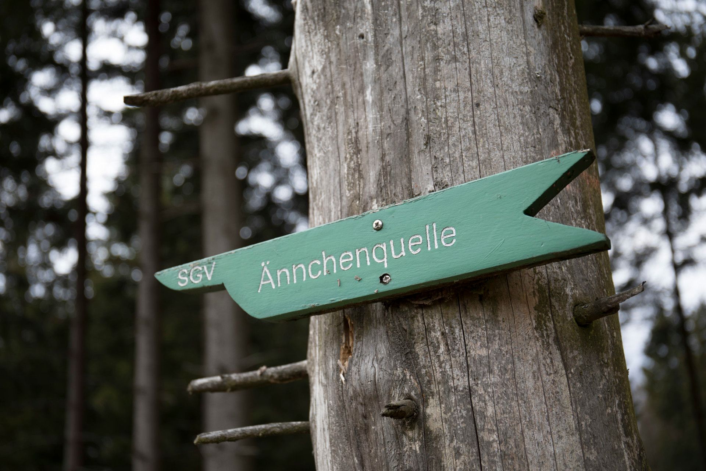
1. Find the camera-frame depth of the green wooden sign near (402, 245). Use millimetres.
923mm.
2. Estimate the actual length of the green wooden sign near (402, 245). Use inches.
18.7in.
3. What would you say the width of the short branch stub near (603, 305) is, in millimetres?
19mm.
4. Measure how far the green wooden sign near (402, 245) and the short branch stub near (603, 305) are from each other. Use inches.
8.6in.
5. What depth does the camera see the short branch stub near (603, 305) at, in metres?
0.882m.
